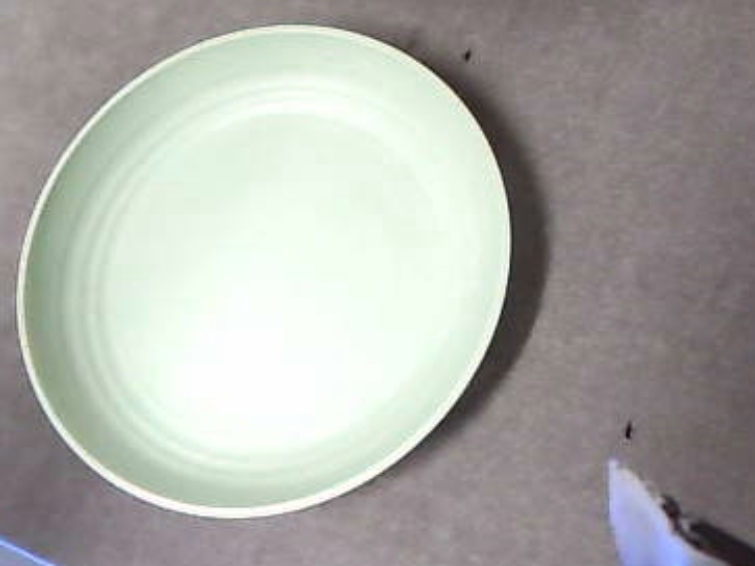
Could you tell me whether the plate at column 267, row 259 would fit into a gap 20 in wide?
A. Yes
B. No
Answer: A
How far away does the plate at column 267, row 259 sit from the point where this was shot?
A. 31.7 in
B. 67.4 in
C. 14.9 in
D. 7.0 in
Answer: C
